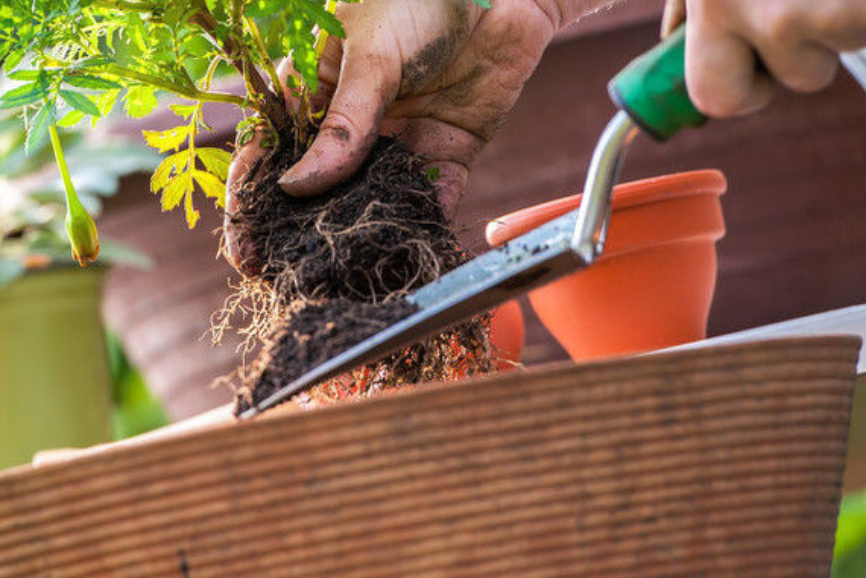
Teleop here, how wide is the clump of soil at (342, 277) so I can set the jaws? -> About 0.081 m, judging by the image.
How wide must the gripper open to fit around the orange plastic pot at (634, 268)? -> About 0.091 m across.
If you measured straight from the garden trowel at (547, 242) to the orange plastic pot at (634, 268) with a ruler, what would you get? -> I'd say 0.183 m.
